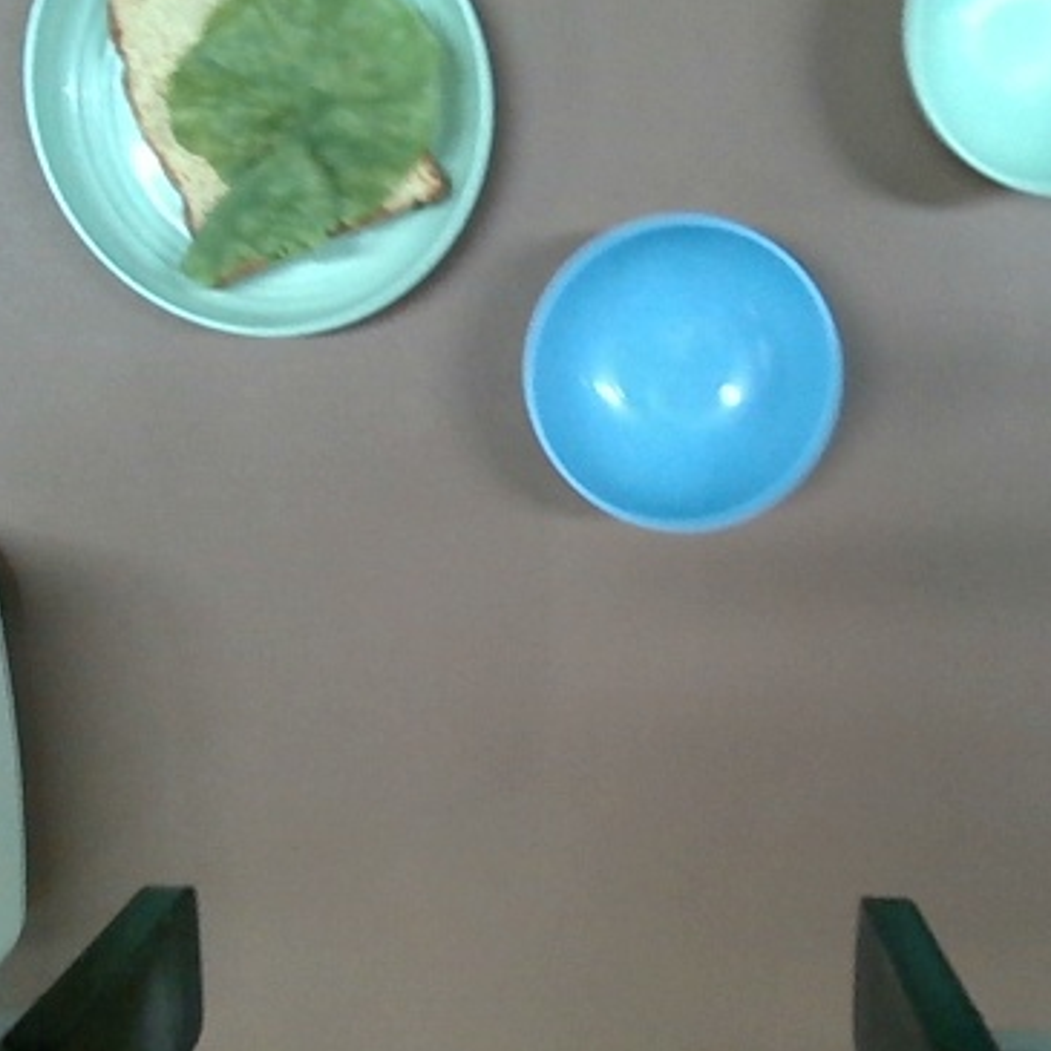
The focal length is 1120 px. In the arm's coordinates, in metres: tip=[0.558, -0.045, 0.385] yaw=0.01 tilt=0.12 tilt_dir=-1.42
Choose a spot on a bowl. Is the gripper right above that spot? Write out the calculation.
Bowl: at (683, 378)
Spot straight below the gripper: (564, 499)
Error right in the picture ~ 0.058 m
Error up in the picture ~ 0.058 m
Picture right, in the arm's axes = (cos(yaw), sin(yaw)) = (cos(0.01), sin(0.01)) = (1.000, 0.010)
Picture up, in the arm's axes = (-sin(yaw), cos(yaw)) = (-0.010, 1.000)
Move = error right * picture right + error up * picture up = 0.058 * (1.000, 0.010) + 0.058 * (-0.010, 1.000) = (0.057, 0.059) m
Target = tip + move = (0.558, -0.045) + (0.057, 0.059) = (0.615, 0.014) m
Length of the move = sqrt(0.057**2 + 0.059**2) = 0.082 m
Lined up (within 0.02 m)? 0.082 >= 0.02, so no
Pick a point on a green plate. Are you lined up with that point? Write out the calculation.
Green plate: at (113, 191)
Spot straight below the gripper: (564, 499)
Error right in the picture ~ -0.197 m
Error up in the picture ~ 0.149 m
Picture right, in the arm's axes = (cos(yaw), sin(yaw)) = (cos(0.01), sin(0.01)) = (1.000, 0.010)
Picture up, in the arm's axes = (-sin(yaw), cos(yaw)) = (-0.010, 1.000)
Move = error right * picture right + error up * picture up = -0.197 * (1.000, 0.010) + 0.149 * (-0.010, 1.000) = (-0.198, 0.147) m
Target = tip + move = (0.558, -0.045) + (-0.198, 0.147) = (0.360, 0.102) m
Length of the move = sqrt((-0.198)**2 + 0.147**2) = 0.247 m
Lined up (within 0.02 m)? 0.247 >= 0.02, so no
